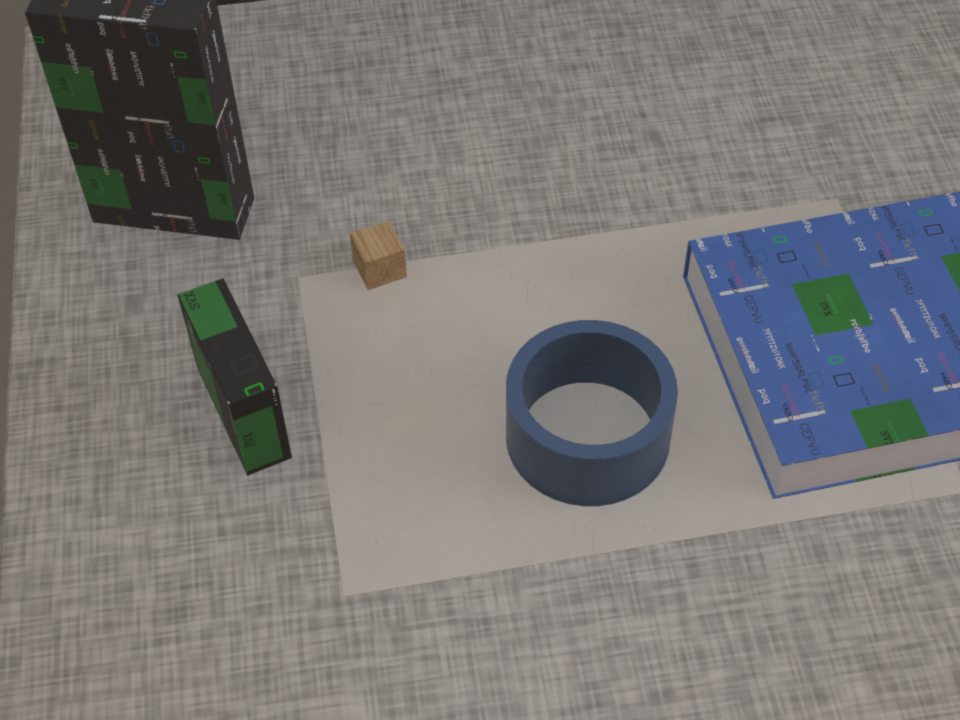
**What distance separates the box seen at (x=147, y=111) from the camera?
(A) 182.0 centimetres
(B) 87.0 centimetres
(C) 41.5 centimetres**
(B) 87.0 centimetres

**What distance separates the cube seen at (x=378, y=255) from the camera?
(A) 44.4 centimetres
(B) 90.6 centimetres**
(B) 90.6 centimetres

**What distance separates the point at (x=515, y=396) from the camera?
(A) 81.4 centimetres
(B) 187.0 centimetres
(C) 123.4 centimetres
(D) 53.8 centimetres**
(A) 81.4 centimetres

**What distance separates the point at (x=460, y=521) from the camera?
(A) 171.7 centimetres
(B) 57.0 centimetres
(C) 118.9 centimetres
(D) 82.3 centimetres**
(D) 82.3 centimetres

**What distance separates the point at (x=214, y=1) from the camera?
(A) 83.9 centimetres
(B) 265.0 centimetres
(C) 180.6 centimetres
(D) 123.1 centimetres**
(A) 83.9 centimetres

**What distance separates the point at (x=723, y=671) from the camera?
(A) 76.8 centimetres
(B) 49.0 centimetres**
(A) 76.8 centimetres

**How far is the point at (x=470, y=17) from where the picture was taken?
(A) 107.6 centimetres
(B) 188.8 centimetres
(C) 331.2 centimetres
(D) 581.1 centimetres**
(A) 107.6 centimetres

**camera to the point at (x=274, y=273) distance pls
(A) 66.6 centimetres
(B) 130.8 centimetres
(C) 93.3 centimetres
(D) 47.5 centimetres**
(C) 93.3 centimetres

